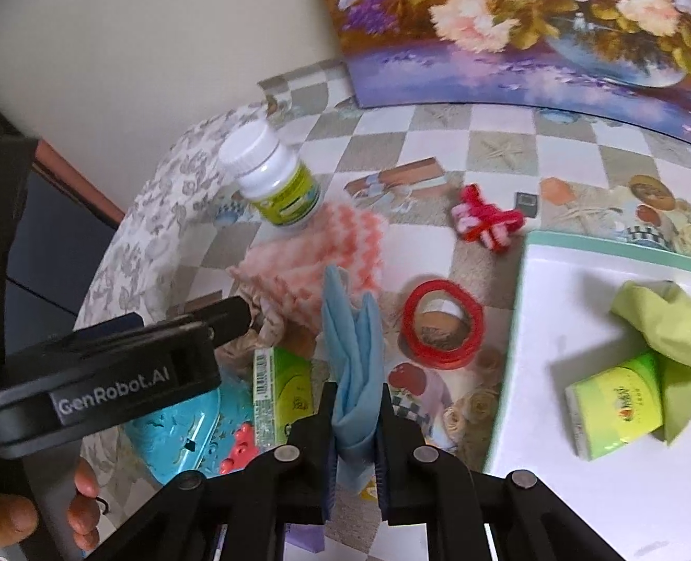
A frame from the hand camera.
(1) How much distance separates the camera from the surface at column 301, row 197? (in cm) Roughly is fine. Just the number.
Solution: 27
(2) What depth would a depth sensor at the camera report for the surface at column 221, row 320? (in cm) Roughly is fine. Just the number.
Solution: 13
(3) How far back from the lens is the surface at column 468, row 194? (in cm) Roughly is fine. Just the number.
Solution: 22
